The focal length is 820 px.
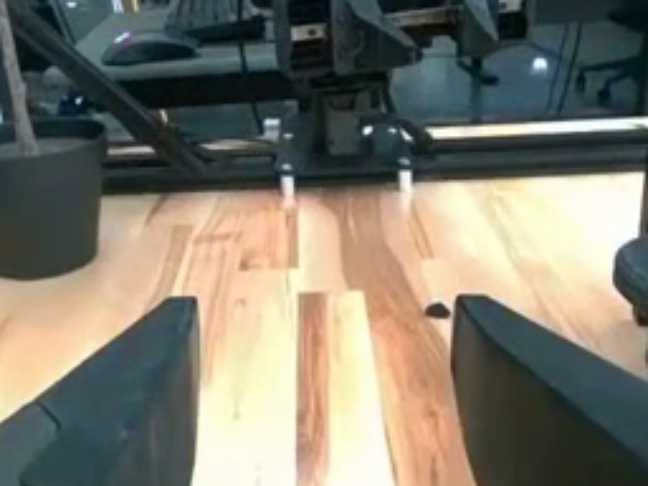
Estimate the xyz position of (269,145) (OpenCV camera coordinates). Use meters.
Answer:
(-0.056, -0.099, 0.819)

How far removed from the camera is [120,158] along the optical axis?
801 millimetres

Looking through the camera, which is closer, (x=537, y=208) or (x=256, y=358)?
(x=256, y=358)

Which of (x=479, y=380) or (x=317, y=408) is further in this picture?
(x=317, y=408)

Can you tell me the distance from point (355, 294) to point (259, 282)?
0.07m

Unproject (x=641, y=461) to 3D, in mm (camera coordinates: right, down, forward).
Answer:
(25, 17, 68)

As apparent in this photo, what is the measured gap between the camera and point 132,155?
2.625 feet

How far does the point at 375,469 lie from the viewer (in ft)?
1.28

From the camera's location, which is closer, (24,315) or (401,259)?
(24,315)

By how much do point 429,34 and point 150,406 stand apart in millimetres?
523

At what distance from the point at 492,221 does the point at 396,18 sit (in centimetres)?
19.8

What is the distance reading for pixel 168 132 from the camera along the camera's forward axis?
2.478 ft

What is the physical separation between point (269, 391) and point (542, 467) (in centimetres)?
37.9

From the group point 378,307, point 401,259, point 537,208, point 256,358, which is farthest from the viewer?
point 537,208

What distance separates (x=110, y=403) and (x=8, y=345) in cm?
47.1

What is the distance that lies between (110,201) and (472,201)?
32.9 centimetres

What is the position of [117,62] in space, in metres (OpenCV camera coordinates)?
(-0.268, -0.235, 1.033)

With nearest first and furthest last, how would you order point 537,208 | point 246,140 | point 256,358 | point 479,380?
1. point 479,380
2. point 256,358
3. point 537,208
4. point 246,140

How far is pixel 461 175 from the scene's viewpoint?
776 mm

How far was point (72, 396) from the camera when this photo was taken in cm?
7.4

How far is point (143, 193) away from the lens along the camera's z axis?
2.530ft

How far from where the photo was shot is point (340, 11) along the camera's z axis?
0.55m

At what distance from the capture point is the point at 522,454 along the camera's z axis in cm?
8.8
